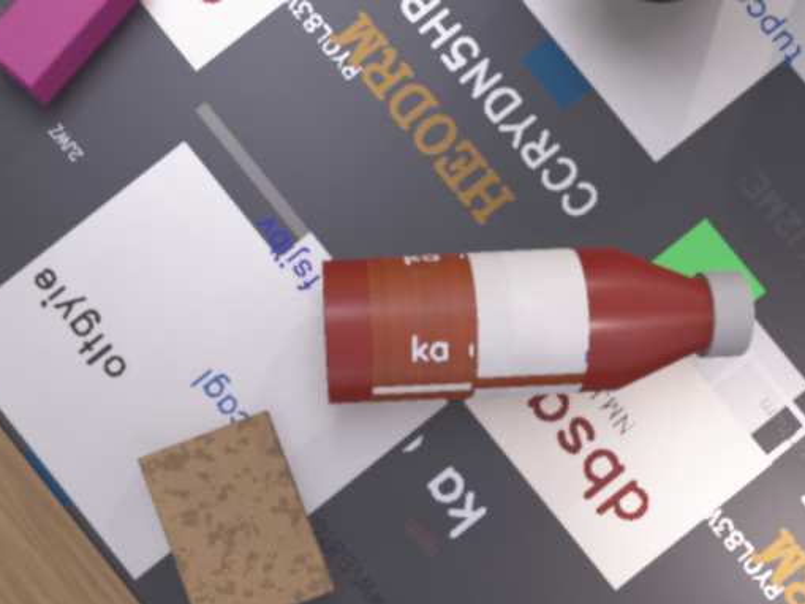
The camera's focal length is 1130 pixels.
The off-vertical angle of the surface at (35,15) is 90 degrees.
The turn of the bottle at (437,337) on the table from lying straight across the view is 3 degrees.
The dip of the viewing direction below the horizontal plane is 82 degrees.
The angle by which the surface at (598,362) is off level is 40 degrees.
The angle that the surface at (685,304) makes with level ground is 25 degrees.
